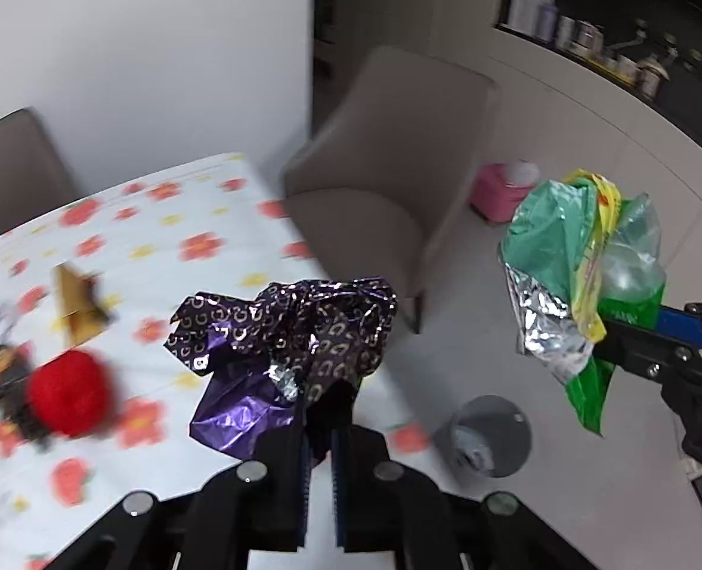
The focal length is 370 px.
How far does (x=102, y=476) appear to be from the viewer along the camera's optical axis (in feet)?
0.790

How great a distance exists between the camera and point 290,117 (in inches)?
45.84

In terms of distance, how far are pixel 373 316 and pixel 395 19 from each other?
8.930ft

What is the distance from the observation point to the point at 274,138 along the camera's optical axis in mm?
1189

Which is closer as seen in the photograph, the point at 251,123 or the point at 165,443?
the point at 165,443

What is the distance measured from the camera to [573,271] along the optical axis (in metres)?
0.119

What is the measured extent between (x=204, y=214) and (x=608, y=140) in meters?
1.625

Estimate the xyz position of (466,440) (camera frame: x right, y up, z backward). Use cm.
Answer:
(36.5, -47.2, -102.1)

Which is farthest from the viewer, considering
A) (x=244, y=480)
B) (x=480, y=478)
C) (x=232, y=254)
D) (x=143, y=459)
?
(x=480, y=478)

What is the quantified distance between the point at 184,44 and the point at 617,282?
3.672 ft

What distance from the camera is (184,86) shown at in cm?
89.1

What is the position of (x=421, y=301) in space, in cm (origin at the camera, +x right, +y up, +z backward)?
(23.0, -5.3, -116.6)

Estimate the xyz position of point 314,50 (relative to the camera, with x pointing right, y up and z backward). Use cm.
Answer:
(-32.3, 240.5, -316.6)

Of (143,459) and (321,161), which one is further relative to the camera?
(321,161)

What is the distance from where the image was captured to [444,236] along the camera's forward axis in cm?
80.1

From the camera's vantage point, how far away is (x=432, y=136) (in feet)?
2.780

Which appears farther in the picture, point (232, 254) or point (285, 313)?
point (232, 254)

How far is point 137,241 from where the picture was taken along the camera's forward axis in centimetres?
44.4

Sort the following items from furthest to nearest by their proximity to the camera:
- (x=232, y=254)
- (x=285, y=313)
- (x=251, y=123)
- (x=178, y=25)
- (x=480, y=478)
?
(x=251, y=123), (x=480, y=478), (x=178, y=25), (x=232, y=254), (x=285, y=313)

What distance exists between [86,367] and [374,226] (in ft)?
2.616

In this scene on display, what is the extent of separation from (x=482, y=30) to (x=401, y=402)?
2.056 m

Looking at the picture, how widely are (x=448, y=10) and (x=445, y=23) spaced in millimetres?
93

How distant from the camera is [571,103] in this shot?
4.298ft
